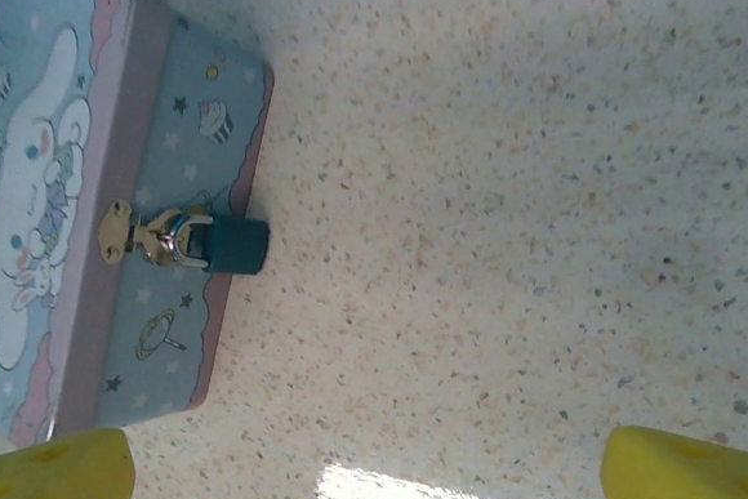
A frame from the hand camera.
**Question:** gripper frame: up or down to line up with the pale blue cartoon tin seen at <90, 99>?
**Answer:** up

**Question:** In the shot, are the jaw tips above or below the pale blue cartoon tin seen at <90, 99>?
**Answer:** below

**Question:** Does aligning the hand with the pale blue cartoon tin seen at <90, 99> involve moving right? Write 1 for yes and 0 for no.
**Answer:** 0

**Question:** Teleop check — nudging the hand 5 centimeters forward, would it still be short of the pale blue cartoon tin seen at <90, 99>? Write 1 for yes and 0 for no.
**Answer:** 1

